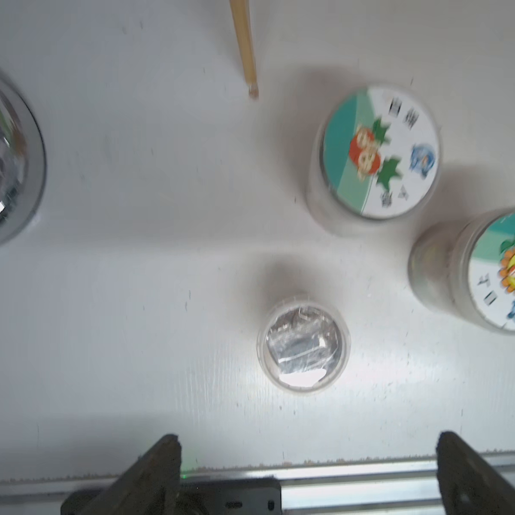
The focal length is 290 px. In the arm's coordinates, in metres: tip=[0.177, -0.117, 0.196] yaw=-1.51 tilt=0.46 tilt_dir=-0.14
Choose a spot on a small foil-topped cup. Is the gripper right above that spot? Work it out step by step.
Small foil-topped cup: at (303, 345)
Spot straight below the gripper: (279, 345)
Gap right in the image ≈ 0.017 m
Gap up in the image ≈ 0.000 m
Image right, in the arm's axes = (cos(yaw), sin(yaw)) = (cos(-1.51), sin(-1.51)) = (0.061, -0.998)
Image up, in the arm's axes = (-sin(yaw), cos(yaw)) = (0.998, 0.061)
Move = gap right × image right + gap up × image up = 0.017 × (0.061, -0.998) + 0.000 × (0.998, 0.061) = (0.001, -0.017) m
Goal = tip + move = (0.177, -0.117) + (0.001, -0.017) = (0.178, -0.134) m
Length of the move = √(0.001² + (-0.017)²) = 0.017 m
Lined up (within 0.02 m)? 0.017 < 0.02, so yes
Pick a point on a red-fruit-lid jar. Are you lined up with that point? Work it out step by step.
Red-fruit-lid jar: at (380, 152)
Spot straight below the gripper: (279, 345)
Gap right in the image ≈ 0.061 m
Gap up in the image ≈ 0.121 m
Image right, in the arm's axes = (cos(yaw), sin(yaw)) = (cos(-1.51), sin(-1.51)) = (0.061, -0.998)
Image up, in the arm's axes = (-sin(yaw), cos(yaw)) = (0.998, 0.061)
Move = gap right × image right + gap up × image up = 0.061 × (0.061, -0.998) + 0.121 × (0.998, 0.061) = (0.124, -0.053) m
Goal = tip + move = (0.177, -0.117) + (0.124, -0.053) = (0.301, -0.170) m
Length of the move = √(0.124² + (-0.053)²) = 0.135 m
Lined up (within 0.02 m)? 0.135 ≥ 0.02, so no
